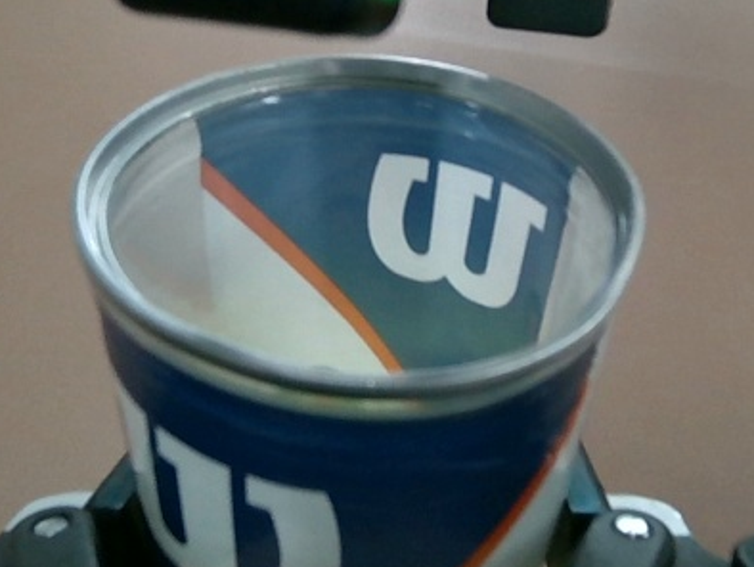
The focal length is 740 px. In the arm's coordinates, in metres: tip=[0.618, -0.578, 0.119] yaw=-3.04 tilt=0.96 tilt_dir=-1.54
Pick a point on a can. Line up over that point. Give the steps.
Can: at (366, 355)
Going straight down, the gripper lands at: (361, 471)
Error right in the image ≈ 0.000 m
Error up in the image ≈ 0.016 m
Image right, in the arm's axes = (cos(yaw), sin(yaw)) = (cos(-3.04), sin(-3.04)) = (-0.995, -0.101)
Image up, in the arm's axes = (-sin(yaw), cos(yaw)) = (0.101, -0.995)
Move = error right × image right + error up × image up = 0.000 × (-0.995, -0.101) + 0.016 × (0.101, -0.995) = (0.002, -0.016) m
Target = tip + move = (0.618, -0.578) + (0.002, -0.016) = (0.620, -0.594) m
Distance to move = √(0.002² + (-0.016)²) = 0.016 m
Lined up before the move (within 0.02 m)? 0.016 < 0.02, so yes
